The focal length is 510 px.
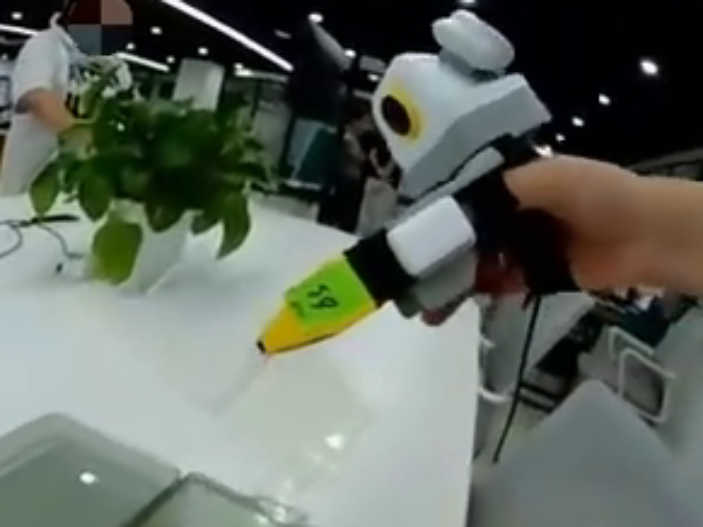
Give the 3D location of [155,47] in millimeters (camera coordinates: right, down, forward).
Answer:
(-1976, -2502, 5028)

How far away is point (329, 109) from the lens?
2.112m

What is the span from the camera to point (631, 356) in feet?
7.025

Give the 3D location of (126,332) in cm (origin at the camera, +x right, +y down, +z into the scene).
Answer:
(-25.3, 7.4, 53.3)

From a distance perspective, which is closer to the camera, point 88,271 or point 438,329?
point 88,271

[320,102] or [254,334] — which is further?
[320,102]

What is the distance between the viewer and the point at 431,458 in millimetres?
480

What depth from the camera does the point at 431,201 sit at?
205mm

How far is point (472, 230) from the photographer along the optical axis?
0.661 ft

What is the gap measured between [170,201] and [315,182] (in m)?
1.513

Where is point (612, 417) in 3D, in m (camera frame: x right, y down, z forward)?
(0.221, 0.109, 0.367)

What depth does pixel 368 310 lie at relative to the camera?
0.200 m

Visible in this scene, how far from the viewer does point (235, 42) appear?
5097mm

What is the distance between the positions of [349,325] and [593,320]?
2834 mm

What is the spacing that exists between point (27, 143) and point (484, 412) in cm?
150.2

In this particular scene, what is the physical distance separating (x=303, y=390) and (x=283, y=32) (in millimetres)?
5282

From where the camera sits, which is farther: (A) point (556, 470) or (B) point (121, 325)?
(B) point (121, 325)

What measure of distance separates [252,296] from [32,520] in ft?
1.990

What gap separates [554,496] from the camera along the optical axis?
0.343 m

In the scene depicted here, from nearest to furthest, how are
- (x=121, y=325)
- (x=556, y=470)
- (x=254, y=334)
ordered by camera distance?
(x=556, y=470) → (x=121, y=325) → (x=254, y=334)

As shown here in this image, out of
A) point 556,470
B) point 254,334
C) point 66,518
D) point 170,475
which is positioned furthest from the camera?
point 254,334

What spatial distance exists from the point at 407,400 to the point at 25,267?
0.567 meters

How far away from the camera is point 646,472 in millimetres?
292
